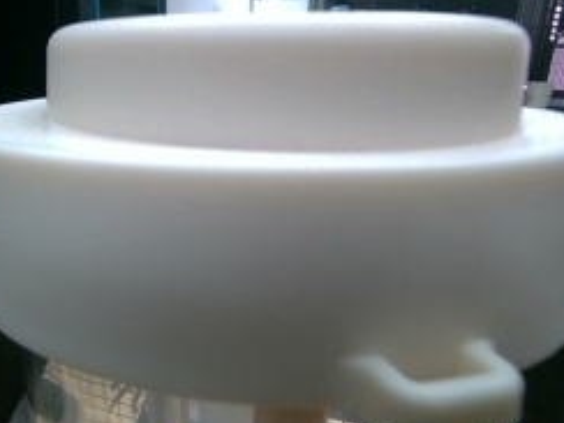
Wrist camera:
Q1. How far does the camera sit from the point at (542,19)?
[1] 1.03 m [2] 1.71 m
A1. 2

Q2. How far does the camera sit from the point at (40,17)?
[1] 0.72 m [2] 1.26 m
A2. 2

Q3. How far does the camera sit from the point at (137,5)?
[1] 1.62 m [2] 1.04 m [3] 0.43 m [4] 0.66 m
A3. 1

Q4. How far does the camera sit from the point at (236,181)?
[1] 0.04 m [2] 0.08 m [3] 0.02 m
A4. 1

